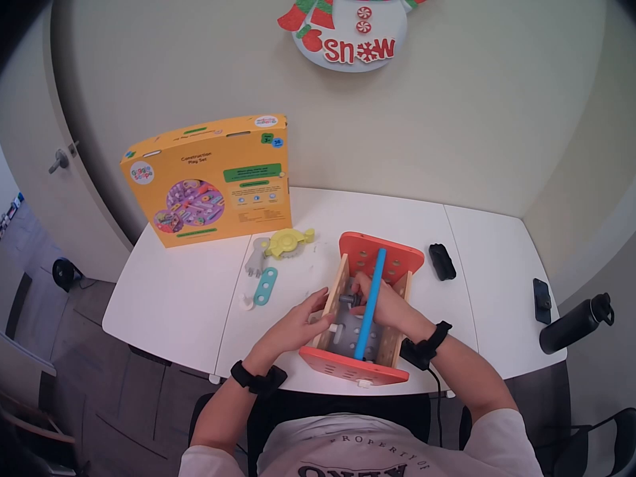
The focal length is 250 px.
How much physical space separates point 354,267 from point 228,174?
13.93 inches

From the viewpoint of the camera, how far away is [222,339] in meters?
0.486

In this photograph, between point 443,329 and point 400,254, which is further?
point 400,254

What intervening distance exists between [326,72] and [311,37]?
111mm

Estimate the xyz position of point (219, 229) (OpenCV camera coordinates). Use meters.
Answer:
(-0.271, -0.026, 0.638)

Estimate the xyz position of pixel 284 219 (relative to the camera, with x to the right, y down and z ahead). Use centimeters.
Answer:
(-9.0, -5.1, 65.9)

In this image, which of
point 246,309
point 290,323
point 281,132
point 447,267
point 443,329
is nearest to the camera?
point 443,329

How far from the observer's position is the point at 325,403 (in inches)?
17.00

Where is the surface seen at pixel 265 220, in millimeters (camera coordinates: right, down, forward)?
(-142, -50, 648)

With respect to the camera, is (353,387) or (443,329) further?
(353,387)

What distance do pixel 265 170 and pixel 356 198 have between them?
31.3cm

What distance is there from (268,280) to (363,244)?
0.823ft

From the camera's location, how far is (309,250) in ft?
2.102

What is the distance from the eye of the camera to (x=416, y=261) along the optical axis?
461 millimetres

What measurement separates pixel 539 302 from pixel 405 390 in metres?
0.554

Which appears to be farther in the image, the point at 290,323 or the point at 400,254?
the point at 400,254

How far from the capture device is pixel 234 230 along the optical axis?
2.152 ft

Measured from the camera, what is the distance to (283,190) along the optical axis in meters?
0.572

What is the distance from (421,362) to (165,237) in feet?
2.300

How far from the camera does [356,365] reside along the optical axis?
1.034ft

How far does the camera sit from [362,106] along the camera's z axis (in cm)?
52.5

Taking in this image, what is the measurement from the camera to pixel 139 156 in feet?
1.358

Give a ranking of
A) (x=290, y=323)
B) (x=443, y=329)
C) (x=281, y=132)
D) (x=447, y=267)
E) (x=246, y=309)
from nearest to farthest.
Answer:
1. (x=443, y=329)
2. (x=290, y=323)
3. (x=281, y=132)
4. (x=246, y=309)
5. (x=447, y=267)
